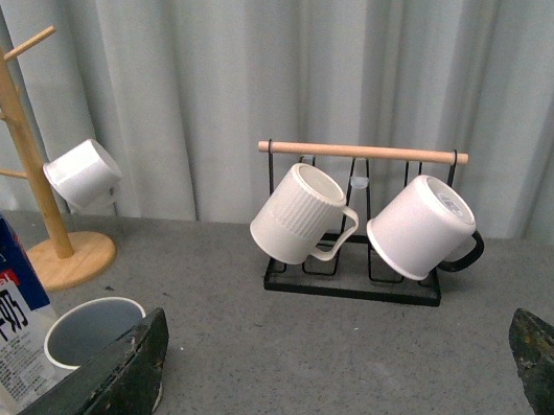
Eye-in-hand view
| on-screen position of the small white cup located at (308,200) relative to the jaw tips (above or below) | above |
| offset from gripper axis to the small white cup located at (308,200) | right 4 mm, then down 133 mm |
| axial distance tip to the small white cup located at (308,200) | 331 mm |
